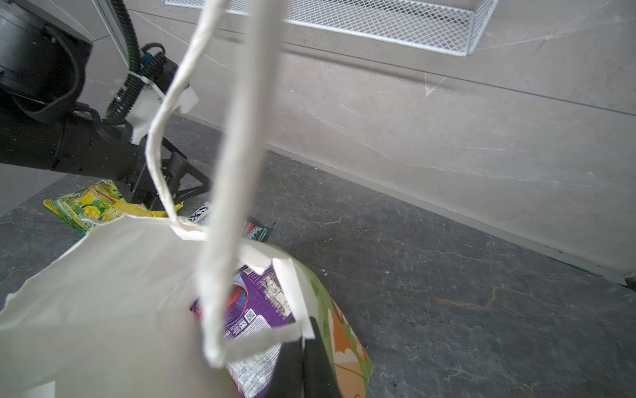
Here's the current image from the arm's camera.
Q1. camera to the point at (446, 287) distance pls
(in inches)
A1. I'd estimate 14.5 in.

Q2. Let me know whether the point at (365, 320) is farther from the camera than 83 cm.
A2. Nope.

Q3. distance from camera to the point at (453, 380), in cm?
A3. Looks like 29.7 cm.

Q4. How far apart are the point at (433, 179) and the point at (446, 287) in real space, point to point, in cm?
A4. ~19.4 cm

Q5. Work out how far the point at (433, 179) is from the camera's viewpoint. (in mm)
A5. Roughly 449 mm from the viewpoint.

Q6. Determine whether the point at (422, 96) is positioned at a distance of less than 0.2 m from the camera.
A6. Nope.

